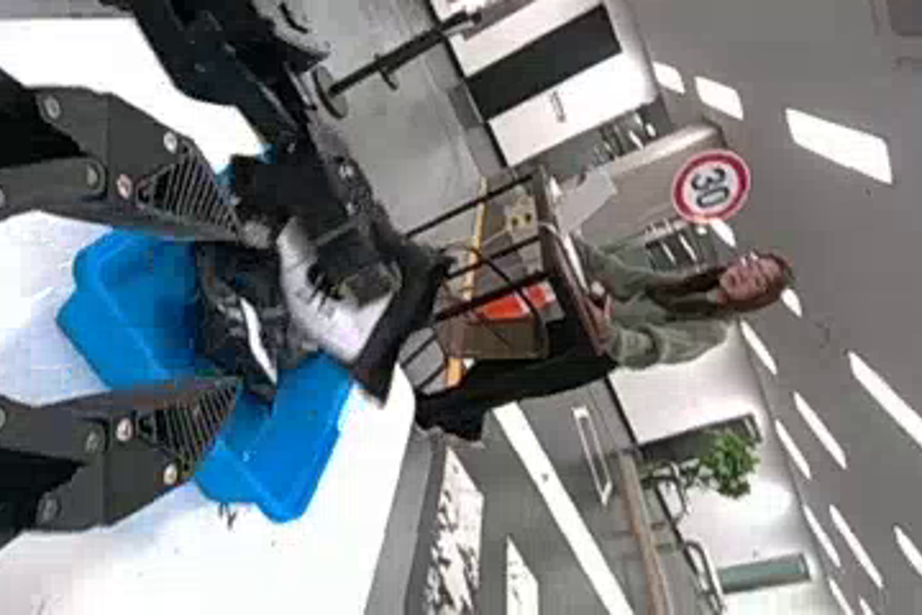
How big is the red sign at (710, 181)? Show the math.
Real span ≈ 39.7 cm
Edge pixels: (710, 152), (710, 219)
Span in pixels = 219 − 152 = 67 px
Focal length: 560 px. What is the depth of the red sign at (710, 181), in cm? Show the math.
Distance from the camera = focal length × real span / span in pixels = 560 × 39.7 / 67 = 331.8 cm
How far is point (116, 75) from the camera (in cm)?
51.9
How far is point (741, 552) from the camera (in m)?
6.70
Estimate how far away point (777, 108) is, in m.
3.96
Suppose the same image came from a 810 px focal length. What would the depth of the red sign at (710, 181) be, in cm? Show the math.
Distance from the camera = focal length × real span / span in pixels = 810 × 39.7 / 67 = 480.0 cm
